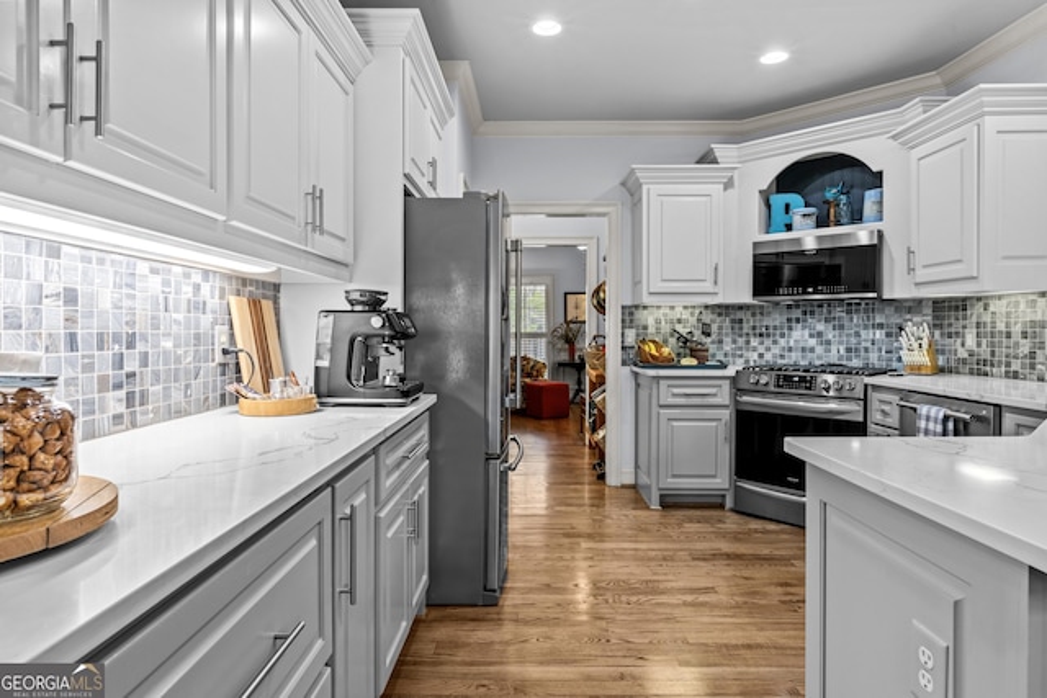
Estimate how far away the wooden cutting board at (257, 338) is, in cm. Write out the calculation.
Edge pixels: (249, 297), (266, 392)
Real span ≈ 36.1 cm
Span in the image = √((266 − 249)² + (392 − 297)²) = 97 px
Focal length ≈ 620 px
Depth = focal length × real span / span in the image = 620 × 36.1 / 97 = 230.7 cm
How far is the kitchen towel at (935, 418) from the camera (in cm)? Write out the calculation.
Edge pixels: (916, 421), (954, 421)
Real span ≈ 17.1 cm
Span in the image = 954 − 916 = 38 px
Depth = focal length × real span / span in the image = 620 × 17.1 / 38 = 279.0 cm
